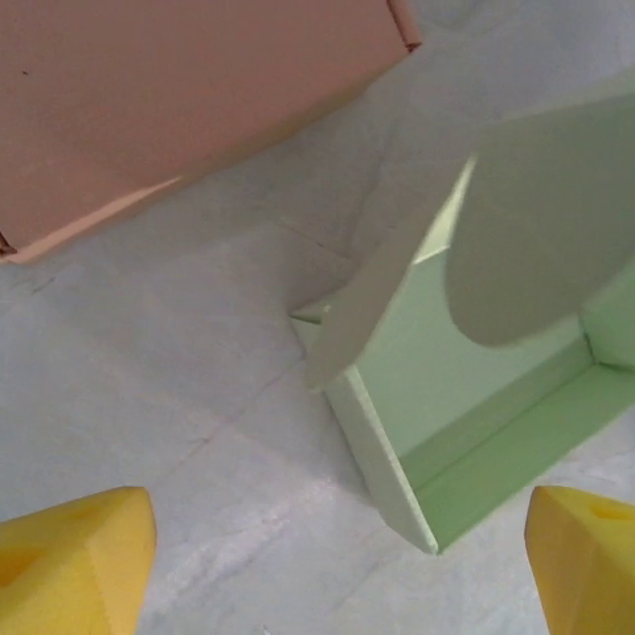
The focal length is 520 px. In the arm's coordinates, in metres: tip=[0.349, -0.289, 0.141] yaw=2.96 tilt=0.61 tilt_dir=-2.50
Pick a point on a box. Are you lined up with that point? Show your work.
Box: pixel (72, 111)
Going straight down, the gripper lands at: (207, 405)
Gap right in the picture ≈ -0.044 m
Gap up in the picture ≈ 0.091 m
Picture right, in the arm's axes = (cos(yaw), sin(yaw)) = (cos(2.96), sin(2.96)) = (-0.984, 0.181)
Picture up, in the arm's axes = (-sin(yaw), cos(yaw)) = (-0.181, -0.984)
Move = gap right × picture right + gap up × picture up = -0.044 × (-0.984, 0.181) + 0.091 × (-0.181, -0.984) = (0.027, -0.098) m
Goal = tip + move = (0.349, -0.289) + (0.027, -0.098) = (0.376, -0.387) m
Distance to move = √(0.027² + (-0.098)²) = 0.102 m
Lined up (within 0.02 m)? 0.102 ≥ 0.02, so no
